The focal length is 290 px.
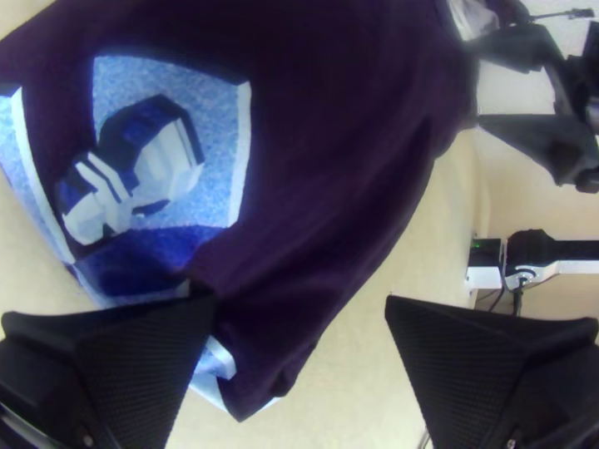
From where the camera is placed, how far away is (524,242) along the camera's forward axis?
354 mm

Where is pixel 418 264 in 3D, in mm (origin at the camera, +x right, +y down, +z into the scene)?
(119, 40, 269)

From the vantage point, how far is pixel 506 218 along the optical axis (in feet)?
5.303

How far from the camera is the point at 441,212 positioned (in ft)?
1.065

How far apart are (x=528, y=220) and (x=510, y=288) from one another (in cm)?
161.3

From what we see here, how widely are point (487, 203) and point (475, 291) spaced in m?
0.239

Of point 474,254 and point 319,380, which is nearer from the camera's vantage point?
point 319,380

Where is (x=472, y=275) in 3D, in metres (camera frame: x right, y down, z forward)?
(0.281, 0.082, 0.402)

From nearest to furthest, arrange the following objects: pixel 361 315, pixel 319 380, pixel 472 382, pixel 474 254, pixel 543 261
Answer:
1. pixel 472 382
2. pixel 319 380
3. pixel 361 315
4. pixel 543 261
5. pixel 474 254

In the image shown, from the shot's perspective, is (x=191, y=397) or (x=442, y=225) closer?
(x=191, y=397)

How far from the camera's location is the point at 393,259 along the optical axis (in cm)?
23.4

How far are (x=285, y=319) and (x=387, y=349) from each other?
147 millimetres

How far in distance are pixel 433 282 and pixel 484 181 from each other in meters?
0.407

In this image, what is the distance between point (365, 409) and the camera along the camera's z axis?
0.203 meters

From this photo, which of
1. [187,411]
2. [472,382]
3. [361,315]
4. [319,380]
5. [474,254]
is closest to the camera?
[472,382]

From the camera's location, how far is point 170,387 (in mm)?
70

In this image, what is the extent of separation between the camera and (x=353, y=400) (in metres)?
0.192

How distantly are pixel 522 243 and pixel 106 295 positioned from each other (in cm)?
50.2

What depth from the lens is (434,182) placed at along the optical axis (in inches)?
12.41

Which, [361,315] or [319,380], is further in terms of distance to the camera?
[361,315]

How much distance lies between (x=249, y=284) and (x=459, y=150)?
44.1 cm

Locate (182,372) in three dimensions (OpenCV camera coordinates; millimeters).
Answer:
(-38, 48, 79)

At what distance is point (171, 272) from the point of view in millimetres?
88
